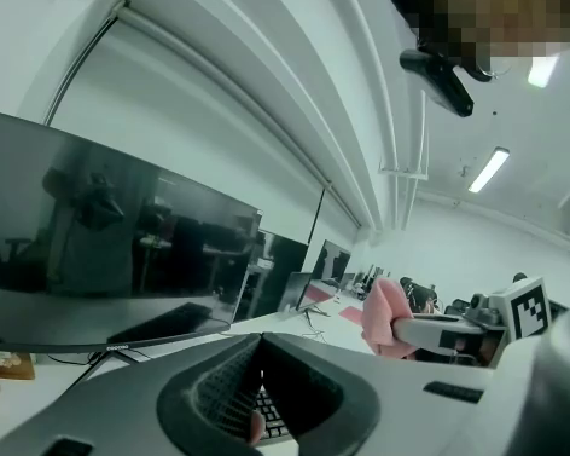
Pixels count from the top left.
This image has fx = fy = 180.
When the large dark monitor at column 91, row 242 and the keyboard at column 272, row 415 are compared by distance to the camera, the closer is the large dark monitor.
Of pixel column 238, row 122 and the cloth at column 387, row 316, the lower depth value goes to the cloth at column 387, row 316.
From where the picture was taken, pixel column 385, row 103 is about 89.4 centimeters away.
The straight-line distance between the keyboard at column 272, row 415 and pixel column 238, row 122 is 109.5 centimeters.
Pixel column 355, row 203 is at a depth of 217.3 centimeters.
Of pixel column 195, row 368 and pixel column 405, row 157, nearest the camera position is pixel column 195, row 368.
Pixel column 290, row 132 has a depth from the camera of 108.6 centimeters.
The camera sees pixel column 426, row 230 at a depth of 331.3 centimeters.
